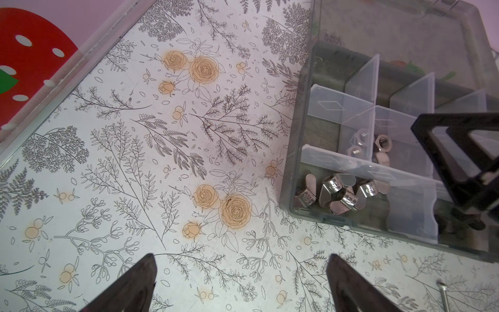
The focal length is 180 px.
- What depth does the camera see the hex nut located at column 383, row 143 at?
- 24.3 cm.
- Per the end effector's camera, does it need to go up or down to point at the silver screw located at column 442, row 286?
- Down.
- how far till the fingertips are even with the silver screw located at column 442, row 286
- 7.0 cm.
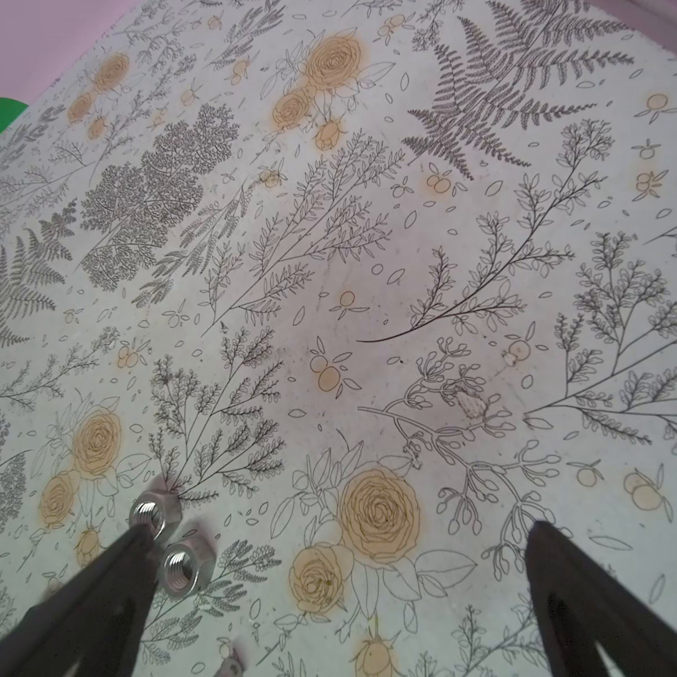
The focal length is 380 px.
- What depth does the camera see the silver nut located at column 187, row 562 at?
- 20.0 cm.
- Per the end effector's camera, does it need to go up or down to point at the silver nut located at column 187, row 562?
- Down.
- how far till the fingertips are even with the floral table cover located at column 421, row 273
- 13.3 cm.
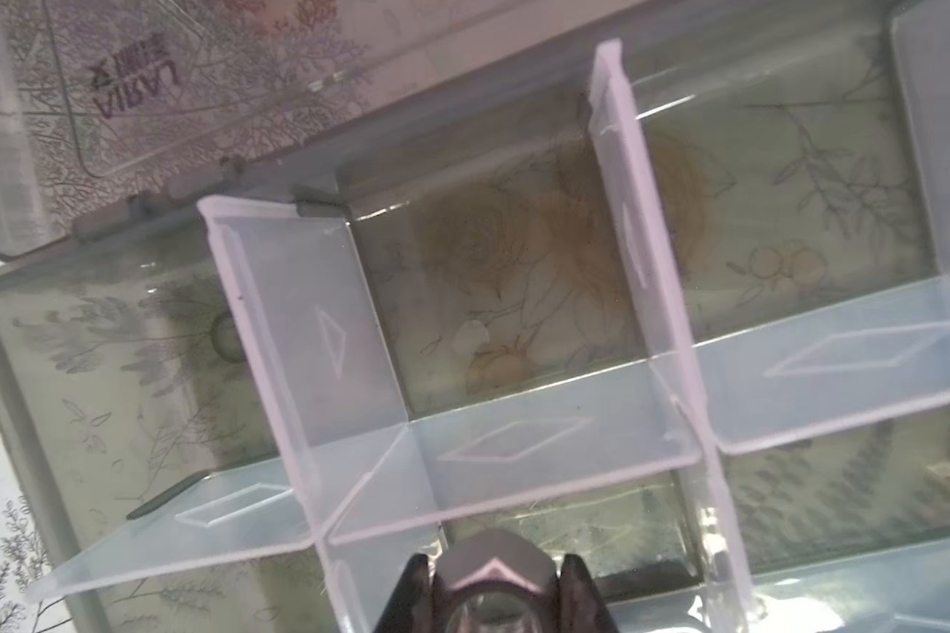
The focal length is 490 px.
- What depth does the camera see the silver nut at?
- 8.5 cm.
